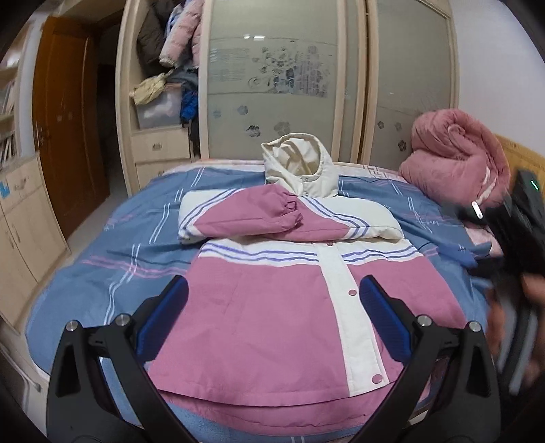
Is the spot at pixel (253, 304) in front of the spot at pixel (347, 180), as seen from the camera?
yes

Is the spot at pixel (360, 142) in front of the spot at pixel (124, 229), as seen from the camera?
no

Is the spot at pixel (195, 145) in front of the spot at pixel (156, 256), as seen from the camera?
no

